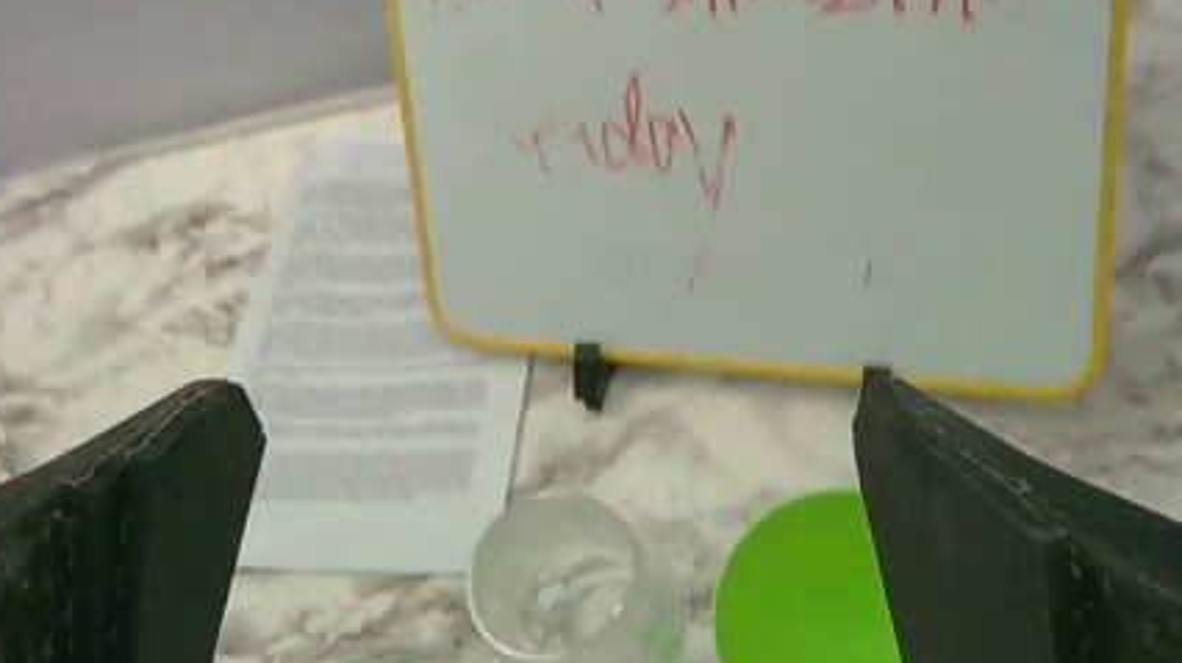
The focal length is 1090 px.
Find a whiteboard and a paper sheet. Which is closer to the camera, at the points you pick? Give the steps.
Whiteboard: at (758, 48), depth ≈ 49.7 cm
Paper sheet: at (389, 423), depth ≈ 62.8 cm
Comparison: 49.7 < 62.8
Closer to the camera: whiteboard
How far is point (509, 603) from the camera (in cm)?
37.0
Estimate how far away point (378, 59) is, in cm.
78.7
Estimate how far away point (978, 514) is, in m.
0.101
